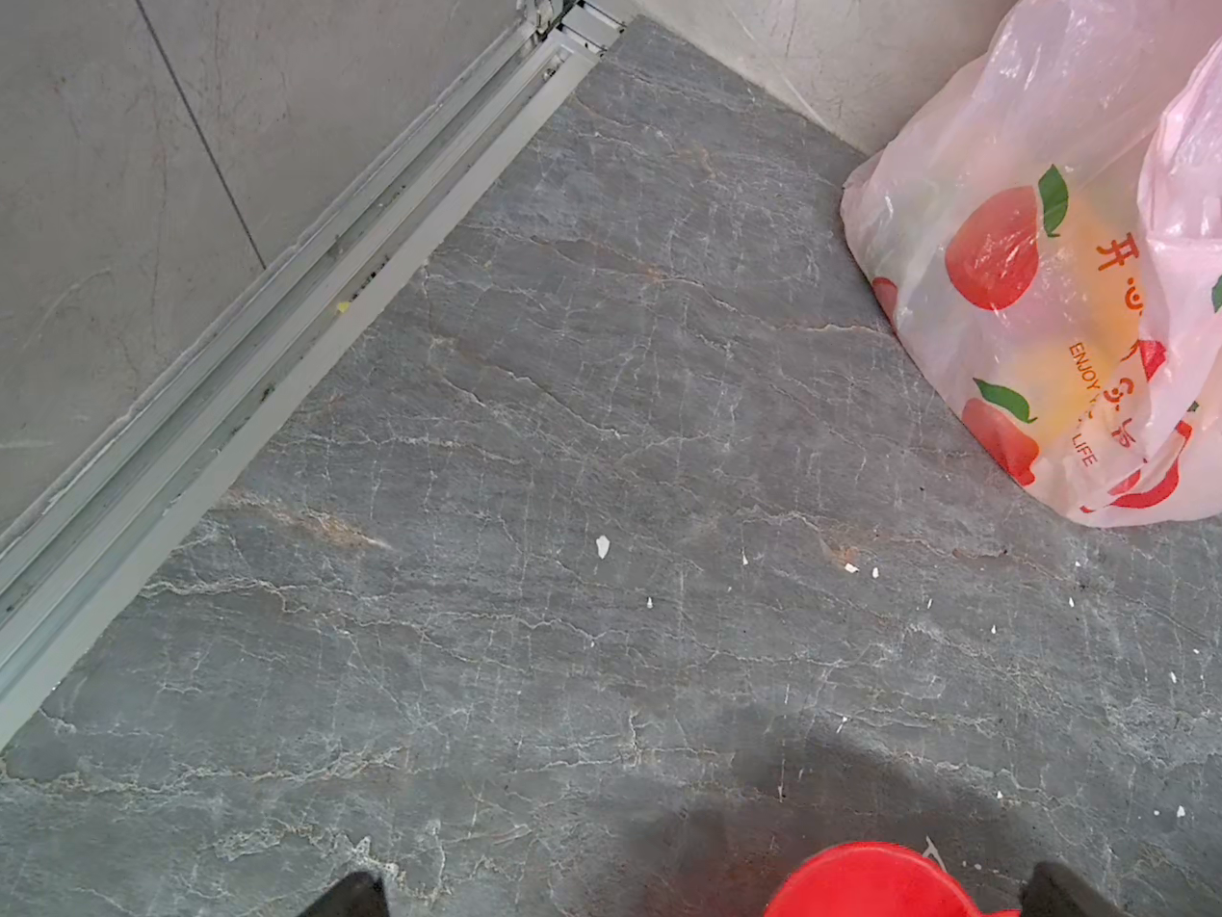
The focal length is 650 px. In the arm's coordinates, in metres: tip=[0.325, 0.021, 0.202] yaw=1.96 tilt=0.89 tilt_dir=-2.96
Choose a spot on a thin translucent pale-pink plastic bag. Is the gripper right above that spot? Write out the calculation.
Thin translucent pale-pink plastic bag: pixel (1114, 221)
Where the gripper would land: (585, 861)
Offset right in the picture ≈ 0.209 m
Offset up in the picture ≈ 0.249 m
Picture right, in the arm's axes = (cos(yaw), sin(yaw)) = (cos(1.96), sin(1.96)) = (-0.379, 0.925)
Picture up, in the arm's axes = (-sin(yaw), cos(yaw)) = (-0.925, -0.379)
Move = offset right × picture right + offset up × picture up = 0.209 × (-0.379, 0.925) + 0.249 × (-0.925, -0.379) = (-0.310, 0.099) m
New position = tip + move = (0.325, 0.021) + (-0.310, 0.099) = (0.015, 0.120) m
Distance to move = √((-0.310)² + 0.099²) = 0.325 m
Lined up (within 0.02 m)? 0.325 ≥ 0.02, so no
